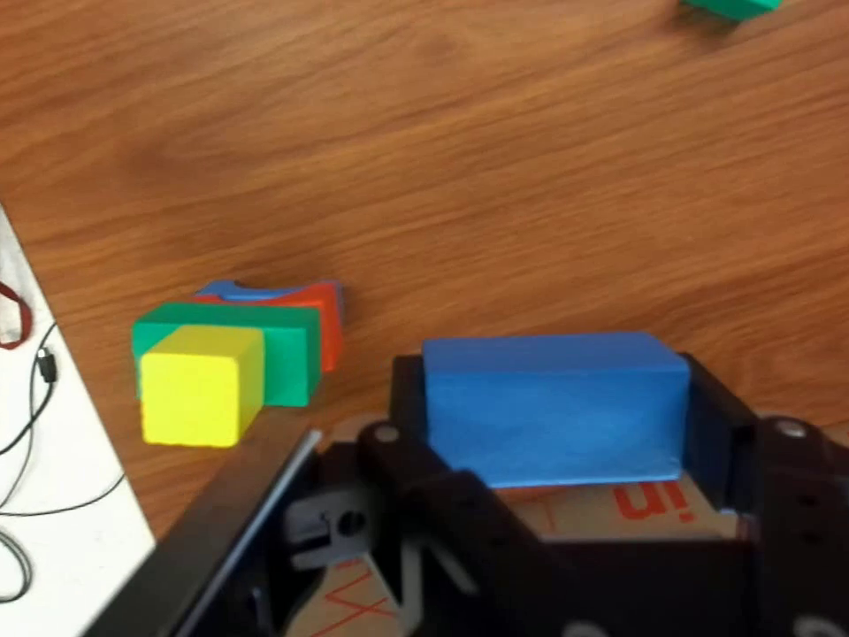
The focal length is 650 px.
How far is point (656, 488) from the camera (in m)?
0.332
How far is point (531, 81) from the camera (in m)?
0.288
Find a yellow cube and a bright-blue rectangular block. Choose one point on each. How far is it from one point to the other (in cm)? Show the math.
Yellow cube: at (201, 385), depth: about 20.1 cm
Bright-blue rectangular block: at (559, 416), depth: about 14.8 cm
Offset in the image plane: about 10.1 cm
Depth offset = 20.1 - 14.8 = 5.3 cm
Total distance = sqrt(offset in the image plane^2 + depth offset^2) = sqrt(10.1^2 + 5.3^2) = 11.4 cm
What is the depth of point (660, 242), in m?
0.308
